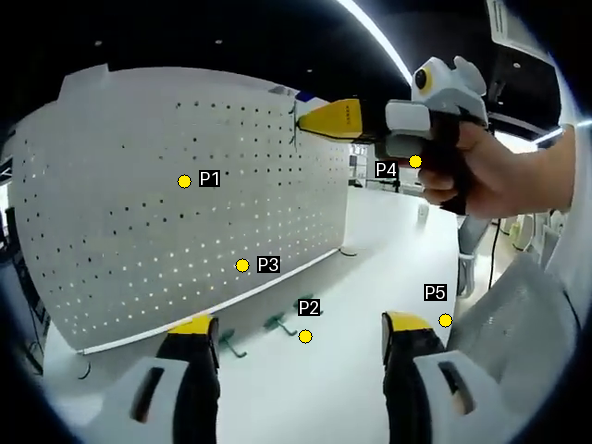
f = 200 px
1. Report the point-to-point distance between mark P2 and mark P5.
Approximately 26.4 cm.
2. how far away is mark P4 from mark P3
Approximately 30.4 cm.
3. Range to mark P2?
Approximately 26.7 cm.
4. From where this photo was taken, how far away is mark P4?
Approximately 14.1 cm.
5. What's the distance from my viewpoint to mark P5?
Approximately 25.7 cm.
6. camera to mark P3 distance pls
Approximately 33.3 cm.
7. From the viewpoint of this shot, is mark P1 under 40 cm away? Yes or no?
Yes.
